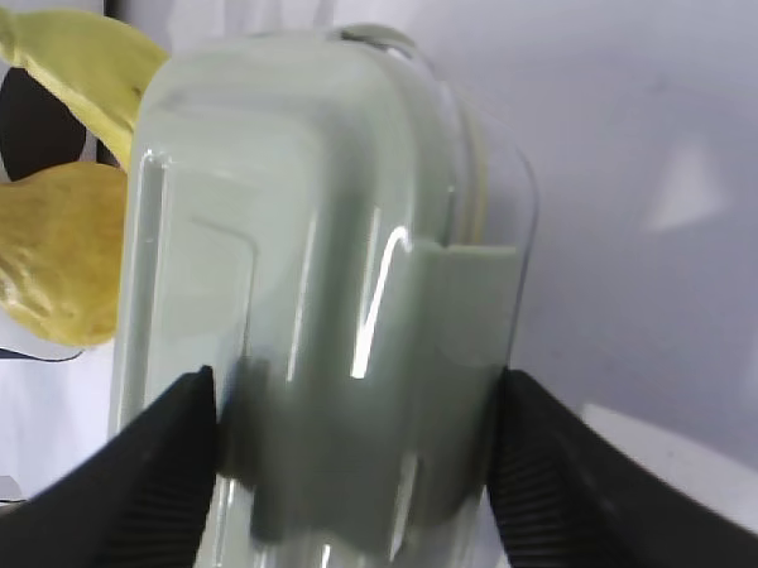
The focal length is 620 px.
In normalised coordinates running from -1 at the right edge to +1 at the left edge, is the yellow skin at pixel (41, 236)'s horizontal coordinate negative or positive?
positive
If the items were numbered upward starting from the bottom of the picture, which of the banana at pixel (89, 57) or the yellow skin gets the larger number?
the banana
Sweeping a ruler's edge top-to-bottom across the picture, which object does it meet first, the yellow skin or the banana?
the banana
